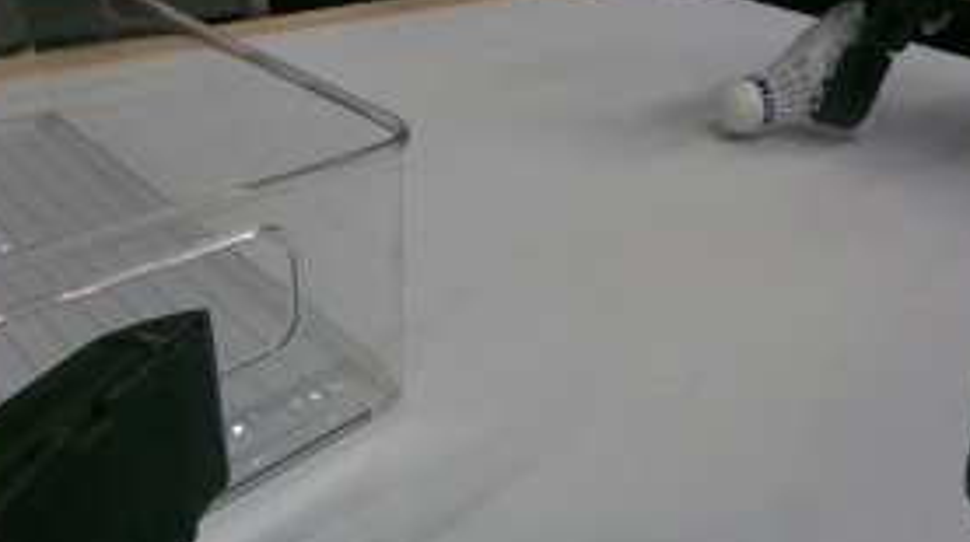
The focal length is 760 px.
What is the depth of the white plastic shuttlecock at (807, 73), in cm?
36.1
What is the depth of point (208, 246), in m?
0.138
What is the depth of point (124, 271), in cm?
12.8
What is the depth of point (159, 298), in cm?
23.2
